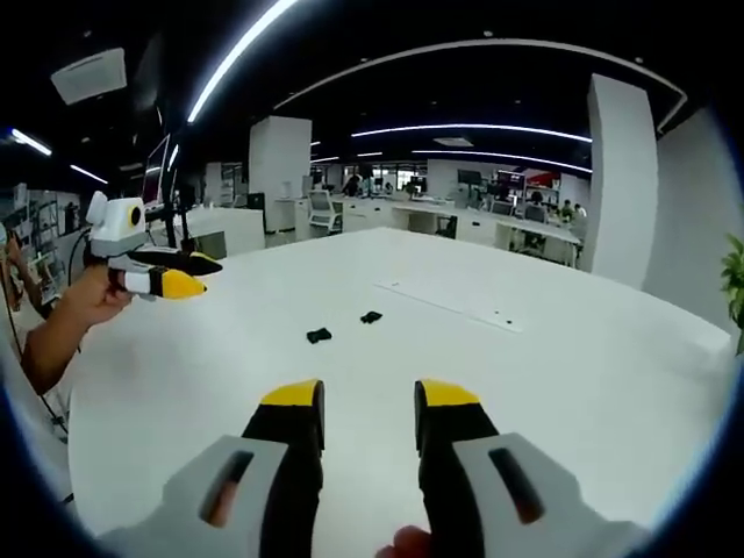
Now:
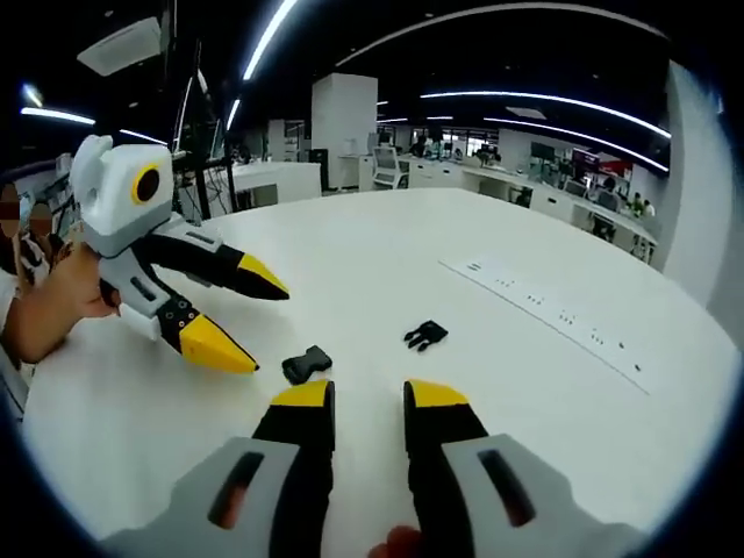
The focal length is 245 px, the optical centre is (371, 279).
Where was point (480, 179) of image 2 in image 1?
[410, 213]
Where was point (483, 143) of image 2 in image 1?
[412, 175]
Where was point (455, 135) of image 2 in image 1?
[384, 169]
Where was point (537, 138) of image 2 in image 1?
[464, 165]
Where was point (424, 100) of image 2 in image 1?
[355, 139]
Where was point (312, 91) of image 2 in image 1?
[250, 134]
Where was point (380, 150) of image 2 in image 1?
[314, 193]
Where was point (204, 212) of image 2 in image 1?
hidden
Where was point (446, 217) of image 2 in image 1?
[378, 255]
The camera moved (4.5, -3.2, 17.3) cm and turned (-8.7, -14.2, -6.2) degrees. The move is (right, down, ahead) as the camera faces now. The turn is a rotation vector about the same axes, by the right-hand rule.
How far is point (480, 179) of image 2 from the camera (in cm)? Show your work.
In image 1: (410, 213)
Lens distortion: too large to triangulate
Depth ≈ 239.3 cm
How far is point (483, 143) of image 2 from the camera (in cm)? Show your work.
In image 1: (412, 175)
Lens distortion: too large to triangulate
Depth ≈ 451.1 cm
